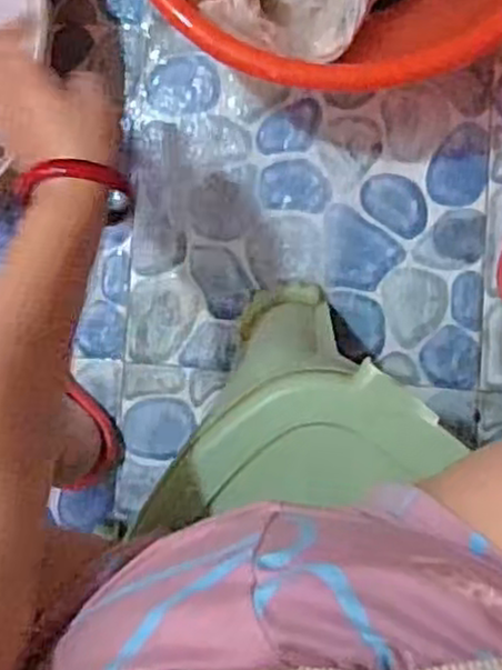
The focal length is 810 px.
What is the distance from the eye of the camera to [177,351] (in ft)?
2.317

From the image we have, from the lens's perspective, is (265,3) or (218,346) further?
(218,346)

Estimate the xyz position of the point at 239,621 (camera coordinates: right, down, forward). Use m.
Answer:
(-0.005, 0.100, 0.304)

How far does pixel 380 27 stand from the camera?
620 millimetres

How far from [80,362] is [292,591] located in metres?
0.448

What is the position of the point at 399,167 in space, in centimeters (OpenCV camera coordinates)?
(12.4, -14.2, 66.7)

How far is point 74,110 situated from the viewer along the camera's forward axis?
48.4 centimetres

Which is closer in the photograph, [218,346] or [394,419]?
[394,419]

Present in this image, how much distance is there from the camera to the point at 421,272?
0.667 metres

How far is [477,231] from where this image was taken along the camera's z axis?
0.666 meters

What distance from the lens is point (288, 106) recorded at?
67.2 cm

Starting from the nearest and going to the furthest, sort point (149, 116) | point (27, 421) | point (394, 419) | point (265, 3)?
point (27, 421), point (394, 419), point (265, 3), point (149, 116)

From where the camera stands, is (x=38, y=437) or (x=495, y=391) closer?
(x=38, y=437)

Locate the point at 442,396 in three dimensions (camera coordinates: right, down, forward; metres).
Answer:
(0.157, 0.047, 0.679)

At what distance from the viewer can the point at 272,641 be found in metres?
0.297

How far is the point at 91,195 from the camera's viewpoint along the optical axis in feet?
1.485

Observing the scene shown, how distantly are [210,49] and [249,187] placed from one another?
151 millimetres

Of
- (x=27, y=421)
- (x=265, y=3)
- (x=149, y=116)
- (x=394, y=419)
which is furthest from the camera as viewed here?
(x=149, y=116)

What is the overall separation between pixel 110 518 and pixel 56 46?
0.419 metres

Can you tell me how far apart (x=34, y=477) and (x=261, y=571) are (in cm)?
13.5

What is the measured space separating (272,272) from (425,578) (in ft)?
1.339

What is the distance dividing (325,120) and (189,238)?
0.156 m

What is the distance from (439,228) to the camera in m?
0.670
